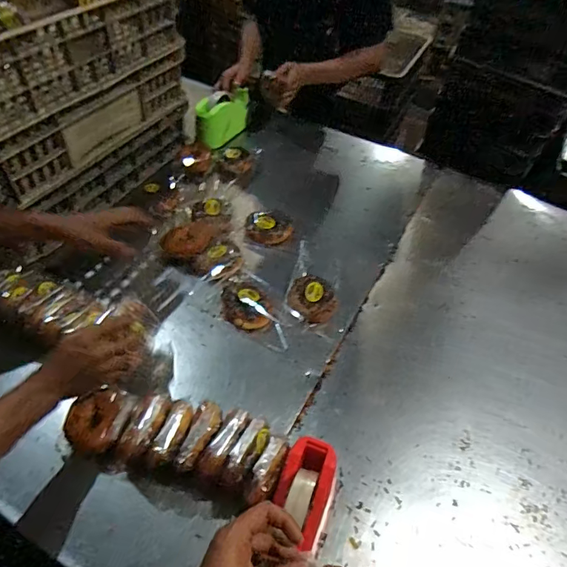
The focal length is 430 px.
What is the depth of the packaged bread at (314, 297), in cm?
82.7
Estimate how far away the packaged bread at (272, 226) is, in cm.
96.3
